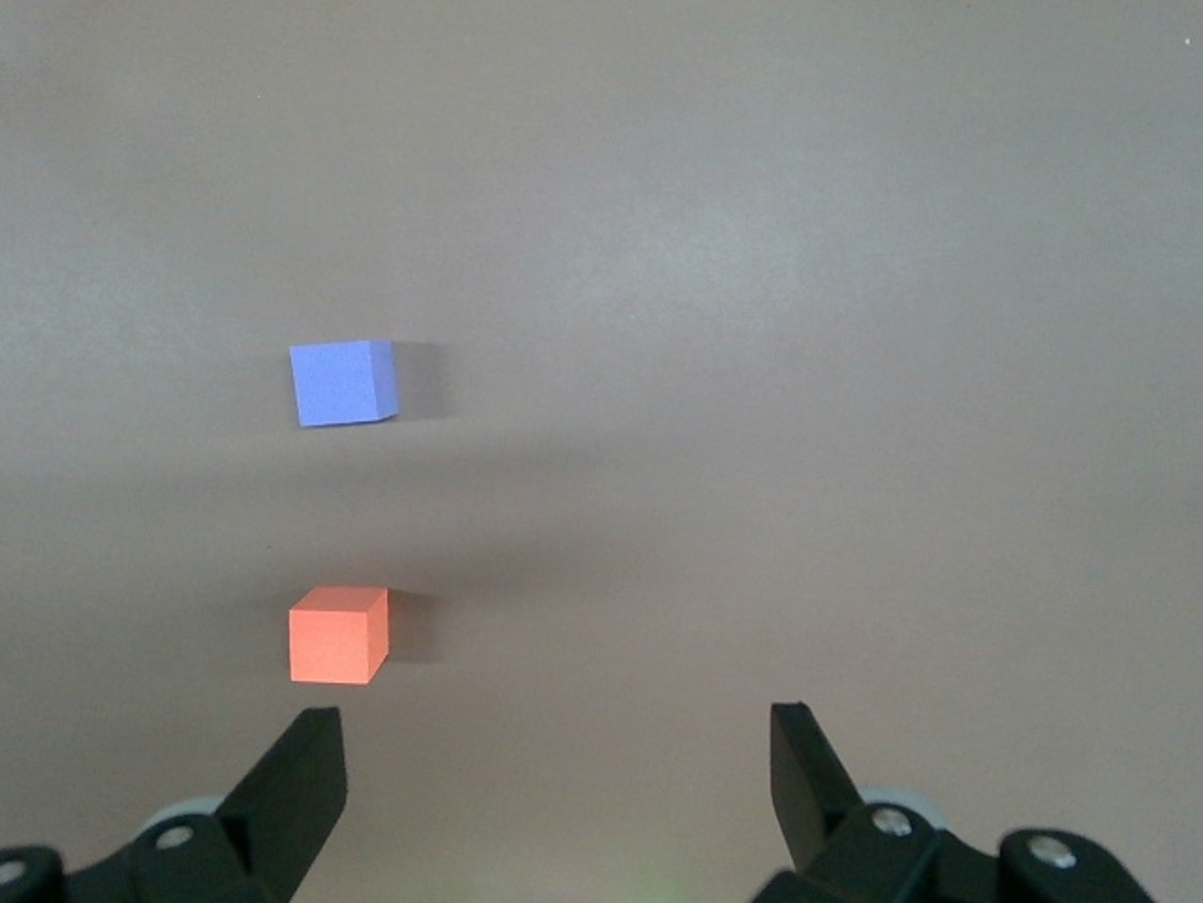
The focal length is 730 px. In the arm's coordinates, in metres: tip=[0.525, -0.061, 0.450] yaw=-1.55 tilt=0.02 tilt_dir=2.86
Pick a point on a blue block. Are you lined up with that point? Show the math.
Blue block: at (344, 380)
Where the gripper would land: (591, 451)
Error right in the image ≈ -0.181 m
Error up in the image ≈ 0.063 m
Image right, in the arm's axes = (cos(yaw), sin(yaw)) = (cos(-1.55), sin(-1.55)) = (0.021, -1.000)
Image up, in the arm's axes = (-sin(yaw), cos(yaw)) = (1.000, 0.021)
Move = error right × image right + error up × image up = -0.181 × (0.021, -1.000) + 0.063 × (1.000, 0.021) = (0.059, 0.182) m
New position = tip + move = (0.525, -0.061) + (0.059, 0.182) = (0.584, 0.121) m
Distance to move = √(0.059² + 0.182²) = 0.191 m
Lined up (within 0.02 m)? 0.191 ≥ 0.02, so no
